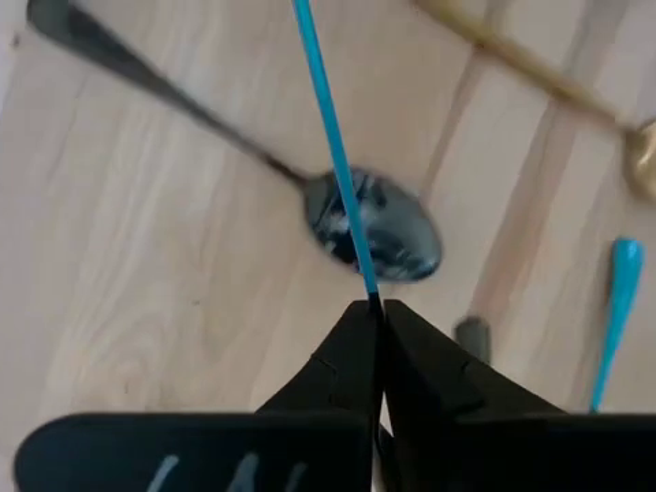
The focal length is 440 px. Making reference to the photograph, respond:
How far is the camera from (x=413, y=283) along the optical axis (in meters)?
0.223

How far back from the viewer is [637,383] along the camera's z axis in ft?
0.823

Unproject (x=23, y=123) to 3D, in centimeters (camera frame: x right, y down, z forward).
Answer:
(-13.0, -5.2, 19.0)

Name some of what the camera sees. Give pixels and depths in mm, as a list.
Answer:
- bowl (402, 238): 196 mm

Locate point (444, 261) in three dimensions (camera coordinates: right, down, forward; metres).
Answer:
(0.059, 0.008, 0.224)

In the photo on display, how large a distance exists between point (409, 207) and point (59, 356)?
6.90 inches

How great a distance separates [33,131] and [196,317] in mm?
107

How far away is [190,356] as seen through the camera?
213mm

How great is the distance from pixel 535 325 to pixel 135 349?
205 mm

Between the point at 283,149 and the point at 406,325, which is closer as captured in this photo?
the point at 406,325

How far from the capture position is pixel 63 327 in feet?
0.668

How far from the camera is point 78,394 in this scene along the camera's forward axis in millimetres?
209

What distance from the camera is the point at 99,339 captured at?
0.206m

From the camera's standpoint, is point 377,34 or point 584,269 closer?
point 377,34

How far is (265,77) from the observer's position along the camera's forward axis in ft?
0.658

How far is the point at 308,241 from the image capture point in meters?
0.213

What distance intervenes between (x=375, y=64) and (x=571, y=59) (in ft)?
0.332

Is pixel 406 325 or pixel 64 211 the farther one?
pixel 64 211
